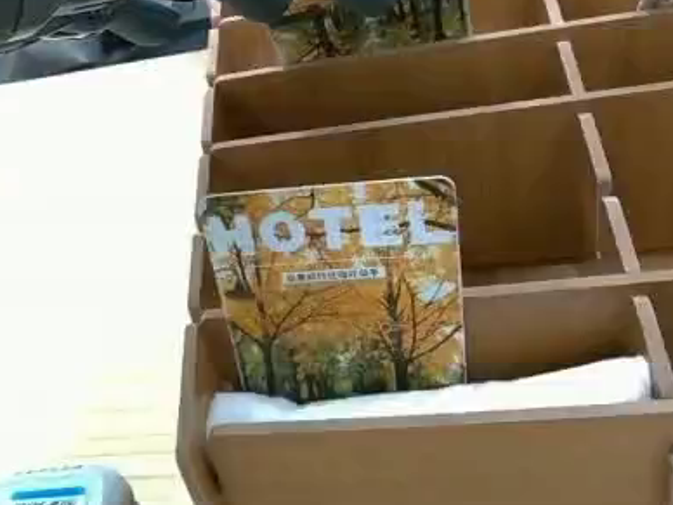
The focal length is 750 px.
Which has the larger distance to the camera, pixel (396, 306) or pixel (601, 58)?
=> pixel (601, 58)
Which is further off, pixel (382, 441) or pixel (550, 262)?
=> pixel (550, 262)
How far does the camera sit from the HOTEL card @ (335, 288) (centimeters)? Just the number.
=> 16.7
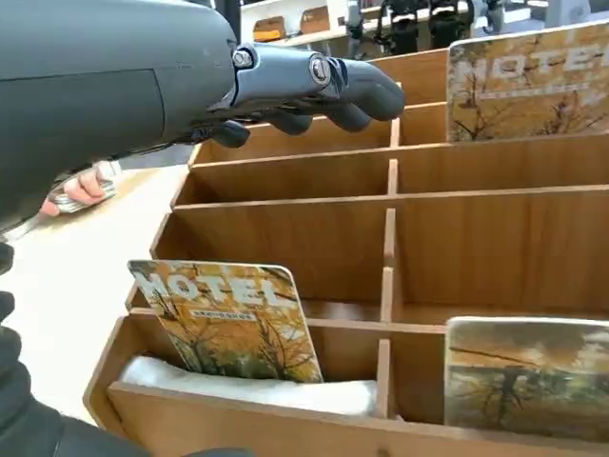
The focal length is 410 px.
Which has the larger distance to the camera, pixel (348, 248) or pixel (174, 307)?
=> pixel (348, 248)
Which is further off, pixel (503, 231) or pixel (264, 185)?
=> pixel (264, 185)
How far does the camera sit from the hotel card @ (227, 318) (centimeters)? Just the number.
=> 12.5
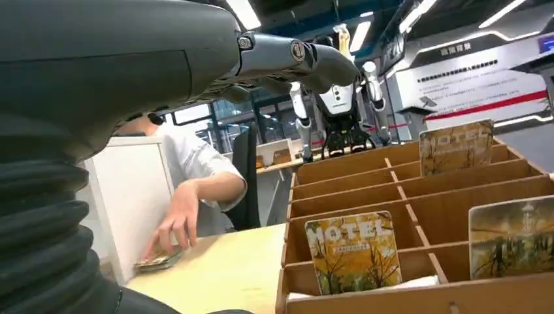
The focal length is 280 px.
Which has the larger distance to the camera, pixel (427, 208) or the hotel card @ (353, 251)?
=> pixel (427, 208)
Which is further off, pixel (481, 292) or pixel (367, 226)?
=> pixel (367, 226)
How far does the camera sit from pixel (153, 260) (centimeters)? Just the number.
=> 50.0
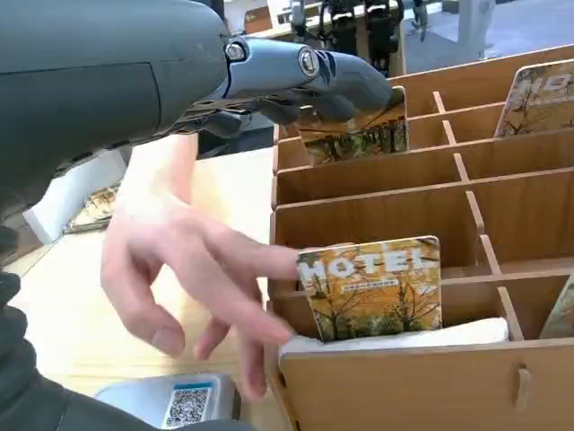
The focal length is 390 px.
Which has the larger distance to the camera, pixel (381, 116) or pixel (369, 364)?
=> pixel (381, 116)
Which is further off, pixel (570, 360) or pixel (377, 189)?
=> pixel (377, 189)
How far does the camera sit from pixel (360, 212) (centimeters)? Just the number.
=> 20.3
